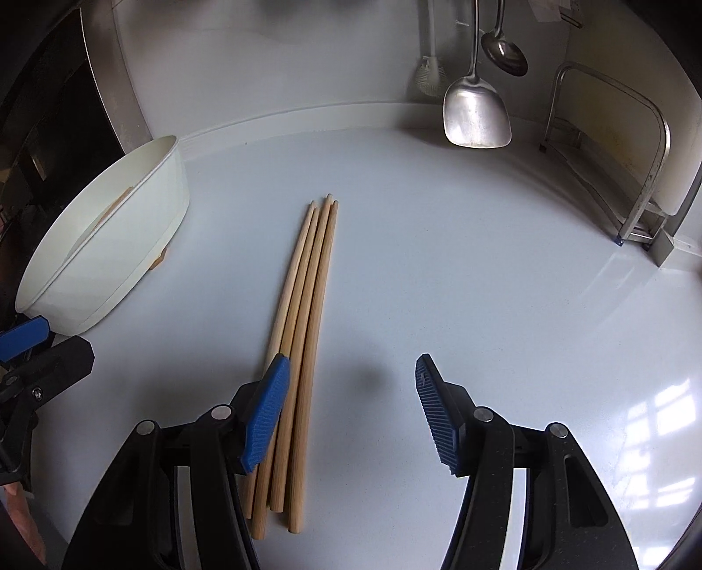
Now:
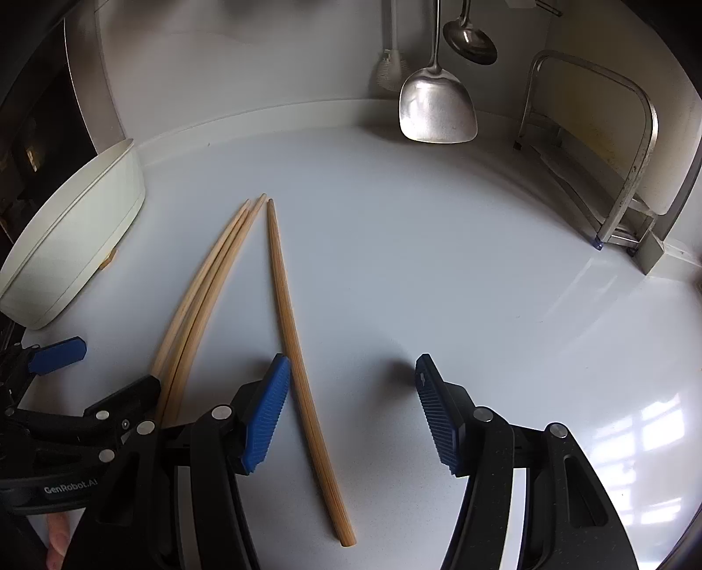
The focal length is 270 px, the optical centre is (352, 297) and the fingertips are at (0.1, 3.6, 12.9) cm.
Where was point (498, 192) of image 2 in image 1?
[529, 193]
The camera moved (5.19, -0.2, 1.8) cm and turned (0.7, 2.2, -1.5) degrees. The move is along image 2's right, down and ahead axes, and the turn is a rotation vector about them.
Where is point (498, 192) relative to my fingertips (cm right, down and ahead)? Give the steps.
Match in image 1: (529, 193)
Lens distortion: too large to triangulate
Depth ~ 21.5 cm
Right of the camera ~ 13.8 cm
Down from the camera ~ -10.0 cm
From the fingertips = (right, down, depth) - fingertips = (13.8, -10.0, 21.5) - (0.1, 3.6, 12.9) = (13.7, -13.6, 8.6) cm
Between the fingers? no
